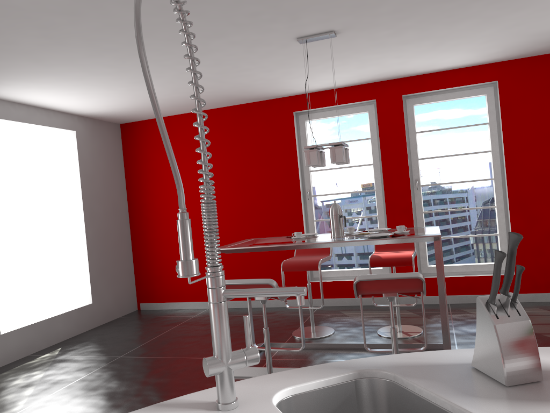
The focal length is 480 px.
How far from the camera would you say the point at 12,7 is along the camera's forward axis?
9.18ft

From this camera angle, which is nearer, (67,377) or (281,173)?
(67,377)

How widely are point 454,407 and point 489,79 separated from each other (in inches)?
195

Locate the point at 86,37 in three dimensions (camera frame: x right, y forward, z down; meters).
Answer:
(-1.33, 3.36, -1.19)

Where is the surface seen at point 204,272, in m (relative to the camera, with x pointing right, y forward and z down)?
(-0.94, 6.31, 0.88)

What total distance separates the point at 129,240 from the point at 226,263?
1.47m

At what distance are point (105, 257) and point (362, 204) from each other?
3.32m

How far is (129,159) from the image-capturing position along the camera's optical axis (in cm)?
661

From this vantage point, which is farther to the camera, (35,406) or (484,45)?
(484,45)

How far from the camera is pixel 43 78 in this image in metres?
4.24

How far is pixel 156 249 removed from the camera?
6526 mm

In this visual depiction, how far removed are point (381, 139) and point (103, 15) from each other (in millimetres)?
3449

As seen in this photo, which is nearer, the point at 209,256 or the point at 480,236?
the point at 209,256

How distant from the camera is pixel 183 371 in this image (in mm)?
3918

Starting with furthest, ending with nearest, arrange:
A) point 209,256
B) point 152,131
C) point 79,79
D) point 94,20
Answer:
1. point 152,131
2. point 79,79
3. point 94,20
4. point 209,256

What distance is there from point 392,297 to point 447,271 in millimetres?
2878

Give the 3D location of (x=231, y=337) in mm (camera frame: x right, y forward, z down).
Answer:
(-442, 4814, 1322)

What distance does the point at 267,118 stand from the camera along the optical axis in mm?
5961

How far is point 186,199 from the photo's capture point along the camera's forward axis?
6355 mm

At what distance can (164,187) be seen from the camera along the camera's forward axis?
6451mm

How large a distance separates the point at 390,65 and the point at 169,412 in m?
4.50

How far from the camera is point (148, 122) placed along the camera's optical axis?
6.49m

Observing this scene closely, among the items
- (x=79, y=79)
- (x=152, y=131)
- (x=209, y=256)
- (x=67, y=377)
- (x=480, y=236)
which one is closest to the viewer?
(x=209, y=256)
